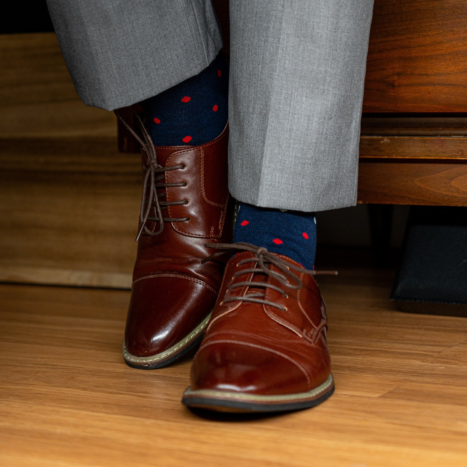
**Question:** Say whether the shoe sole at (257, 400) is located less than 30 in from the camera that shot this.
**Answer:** Yes.

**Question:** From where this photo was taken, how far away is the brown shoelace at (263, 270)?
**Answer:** 22.2 in.

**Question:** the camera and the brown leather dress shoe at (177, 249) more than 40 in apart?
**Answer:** No.

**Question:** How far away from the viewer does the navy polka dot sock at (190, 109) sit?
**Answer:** 25.9 in.

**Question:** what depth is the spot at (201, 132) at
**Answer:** 26.5 in.

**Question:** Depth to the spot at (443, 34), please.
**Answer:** 27.4 in.

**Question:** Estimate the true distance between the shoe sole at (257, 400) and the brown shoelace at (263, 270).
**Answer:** 4.2 in.

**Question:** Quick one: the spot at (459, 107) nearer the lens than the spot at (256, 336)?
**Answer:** No.

